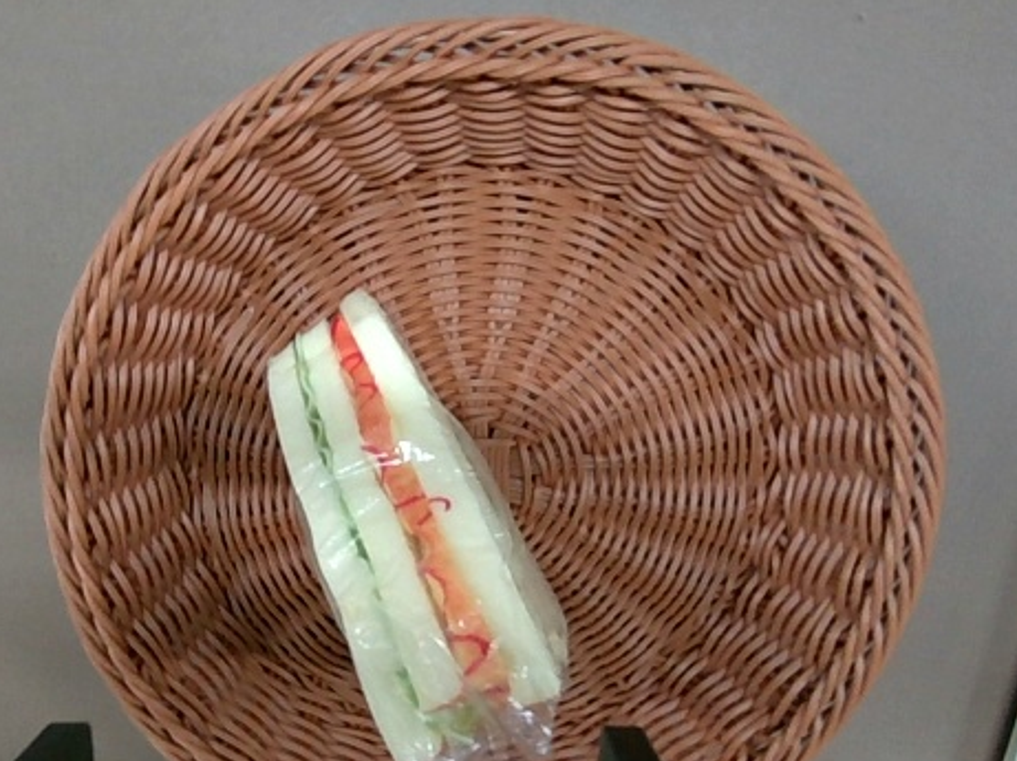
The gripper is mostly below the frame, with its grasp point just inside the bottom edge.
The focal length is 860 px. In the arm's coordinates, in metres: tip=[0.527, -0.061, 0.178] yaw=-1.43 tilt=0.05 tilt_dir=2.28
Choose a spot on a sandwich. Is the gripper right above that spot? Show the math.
Sandwich: pixel (411, 545)
Going straight down, the gripper lands at: (380, 611)
Offset right in the image ≈ 0.007 m
Offset up in the image ≈ 0.016 m
Image right, in the arm's axes = (cos(yaw), sin(yaw)) = (cos(-1.43), sin(-1.43)) = (0.140, -0.990)
Image up, in the arm's axes = (-sin(yaw), cos(yaw)) = (0.990, 0.140)
Move = offset right * image right + offset up * image up = 0.007 * (0.140, -0.990) + 0.016 * (0.990, 0.140) = (0.017, -0.005) m
Goal = tip + move = (0.527, -0.061) + (0.017, -0.005) = (0.544, -0.066) m
Distance to move = sqrt(0.017^2 + (-0.005)^2) = 0.018 m
Lined up (within 0.02 m)? 0.018 < 0.02, so yes
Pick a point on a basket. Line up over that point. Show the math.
Basket: pixel (698, 413)
Going straight down, the gripper lands at: (380, 611)
Offset right in the image ≈ 0.109 m
Offset up in the image ≈ 0.041 m
Image right, in the arm's axes = (cos(yaw), sin(yaw)) = (cos(-1.43), sin(-1.43)) = (0.140, -0.990)
Image up, in the arm's axes = (-sin(yaw), cos(yaw)) = (0.990, 0.140)
Move = offset right * image right + offset up * image up = 0.109 * (0.140, -0.990) + 0.041 * (0.990, 0.140) = (0.056, -0.102) m
Goal = tip + move = (0.527, -0.061) + (0.056, -0.102) = (0.583, -0.163) m
Distance to move = sqrt(0.056^2 + (-0.102)^2) = 0.116 m
Lined up before the move (within 0.02 m)? 0.116 >= 0.02, so no
